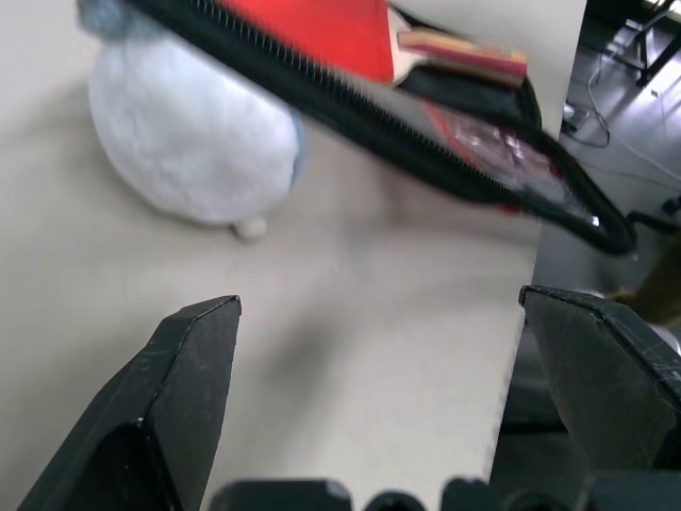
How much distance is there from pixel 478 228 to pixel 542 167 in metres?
0.059

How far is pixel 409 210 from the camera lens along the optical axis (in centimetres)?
21.5

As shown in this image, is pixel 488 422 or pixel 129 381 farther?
pixel 488 422

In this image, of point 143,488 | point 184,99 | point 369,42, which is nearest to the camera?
point 143,488

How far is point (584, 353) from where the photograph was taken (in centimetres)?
7.9

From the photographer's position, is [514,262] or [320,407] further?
[514,262]

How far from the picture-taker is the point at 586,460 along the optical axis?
0.077 m

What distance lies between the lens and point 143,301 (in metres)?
0.152

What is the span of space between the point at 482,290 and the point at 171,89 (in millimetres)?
155

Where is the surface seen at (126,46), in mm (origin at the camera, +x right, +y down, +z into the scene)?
(-66, -66, 128)

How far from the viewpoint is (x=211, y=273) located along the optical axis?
6.51 inches

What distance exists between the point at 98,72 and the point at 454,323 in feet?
0.540

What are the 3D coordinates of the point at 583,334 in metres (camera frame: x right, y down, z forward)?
(0.047, 0.015, 0.079)

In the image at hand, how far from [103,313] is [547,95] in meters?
0.351

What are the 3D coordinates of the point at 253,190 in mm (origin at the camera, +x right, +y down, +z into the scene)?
(-31, -24, 149)

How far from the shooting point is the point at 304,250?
18.4 cm

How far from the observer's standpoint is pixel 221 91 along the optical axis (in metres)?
0.129

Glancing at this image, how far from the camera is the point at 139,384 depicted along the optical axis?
0.205 feet

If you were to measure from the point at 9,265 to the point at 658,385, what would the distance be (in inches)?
7.47

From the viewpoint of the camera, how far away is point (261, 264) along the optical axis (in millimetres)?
174

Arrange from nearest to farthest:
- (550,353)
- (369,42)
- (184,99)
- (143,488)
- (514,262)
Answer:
(143,488) → (550,353) → (184,99) → (514,262) → (369,42)

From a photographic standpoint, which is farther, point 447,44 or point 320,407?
point 447,44
